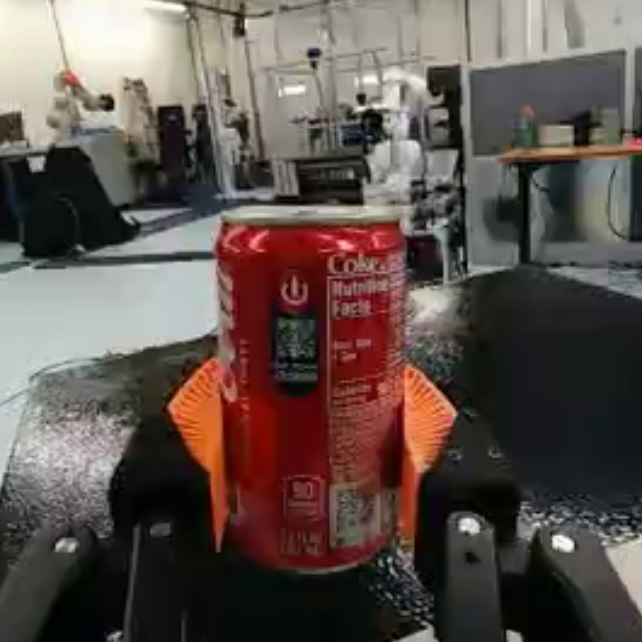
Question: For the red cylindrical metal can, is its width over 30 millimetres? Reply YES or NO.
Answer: YES.

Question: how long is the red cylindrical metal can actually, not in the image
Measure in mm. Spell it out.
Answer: One hundred six millimetres.

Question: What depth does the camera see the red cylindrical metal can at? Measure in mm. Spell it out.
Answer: One hundred fifty-eight millimetres.

